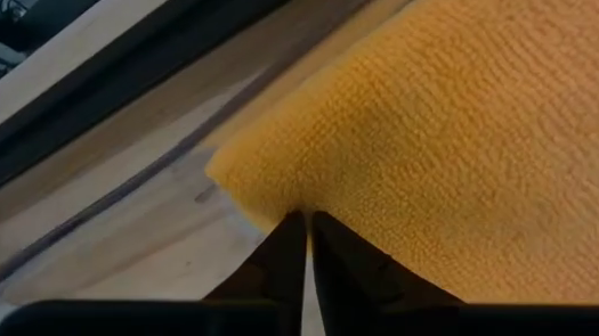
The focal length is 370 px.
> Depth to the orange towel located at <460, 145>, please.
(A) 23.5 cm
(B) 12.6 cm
B
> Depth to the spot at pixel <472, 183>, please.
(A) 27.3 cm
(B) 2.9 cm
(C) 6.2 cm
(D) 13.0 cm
D
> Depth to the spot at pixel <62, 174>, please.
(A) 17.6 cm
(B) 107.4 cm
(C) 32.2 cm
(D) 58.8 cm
A
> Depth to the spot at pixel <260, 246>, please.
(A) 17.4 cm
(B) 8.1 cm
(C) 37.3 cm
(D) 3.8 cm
B
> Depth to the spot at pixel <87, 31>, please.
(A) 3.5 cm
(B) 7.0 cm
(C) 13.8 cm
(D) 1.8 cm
C
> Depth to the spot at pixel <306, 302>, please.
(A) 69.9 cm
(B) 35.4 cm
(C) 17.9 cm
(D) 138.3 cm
C
